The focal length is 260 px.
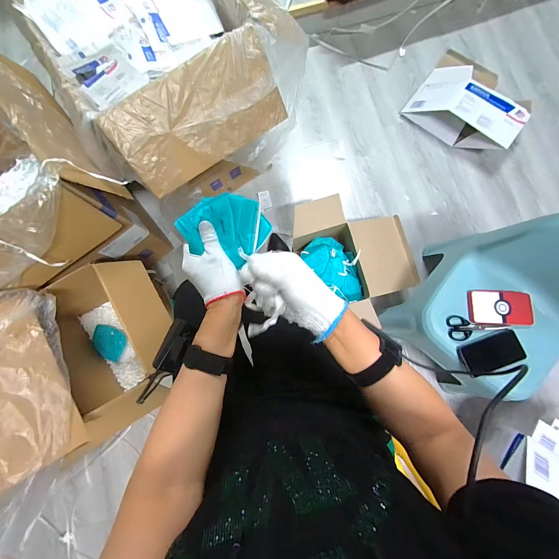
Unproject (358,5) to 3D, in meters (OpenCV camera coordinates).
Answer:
(0.345, -1.203, 1.156)

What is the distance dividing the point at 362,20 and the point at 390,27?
0.141 m

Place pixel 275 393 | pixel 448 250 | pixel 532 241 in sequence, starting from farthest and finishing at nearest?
1. pixel 448 250
2. pixel 532 241
3. pixel 275 393

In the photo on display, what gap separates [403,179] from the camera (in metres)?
1.094

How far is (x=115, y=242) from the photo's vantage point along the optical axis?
80.7 cm

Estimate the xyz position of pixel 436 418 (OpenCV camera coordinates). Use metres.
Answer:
(0.184, 0.163, 0.309)

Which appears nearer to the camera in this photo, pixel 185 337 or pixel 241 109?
pixel 185 337

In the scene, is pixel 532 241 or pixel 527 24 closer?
pixel 532 241

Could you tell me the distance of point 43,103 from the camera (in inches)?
25.41

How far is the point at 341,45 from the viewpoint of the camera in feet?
4.016

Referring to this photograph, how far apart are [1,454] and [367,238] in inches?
44.09

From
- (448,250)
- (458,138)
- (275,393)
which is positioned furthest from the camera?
(458,138)

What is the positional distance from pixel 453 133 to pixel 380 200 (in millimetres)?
403

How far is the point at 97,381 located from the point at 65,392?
272mm

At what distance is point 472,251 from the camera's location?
71.9 cm

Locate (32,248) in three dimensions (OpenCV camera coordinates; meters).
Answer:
(-0.541, -0.067, 0.577)

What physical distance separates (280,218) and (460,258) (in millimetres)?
653

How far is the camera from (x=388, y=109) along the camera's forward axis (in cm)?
116.9

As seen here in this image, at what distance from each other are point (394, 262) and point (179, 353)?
84.9cm

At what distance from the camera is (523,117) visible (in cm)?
100.2

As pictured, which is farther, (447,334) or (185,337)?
(447,334)

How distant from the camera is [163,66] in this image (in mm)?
627

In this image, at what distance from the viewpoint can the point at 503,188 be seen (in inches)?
42.83
